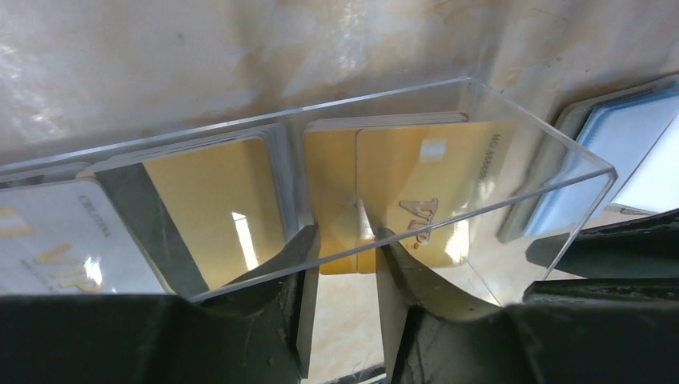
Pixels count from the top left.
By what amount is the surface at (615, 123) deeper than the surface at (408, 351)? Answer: 10.2 cm
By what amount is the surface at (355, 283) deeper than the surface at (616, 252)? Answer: 8.3 cm
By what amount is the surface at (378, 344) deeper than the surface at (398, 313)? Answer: 20.4 cm
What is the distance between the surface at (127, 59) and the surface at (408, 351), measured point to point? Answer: 9.9 cm
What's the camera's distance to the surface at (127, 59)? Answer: 9.0 cm
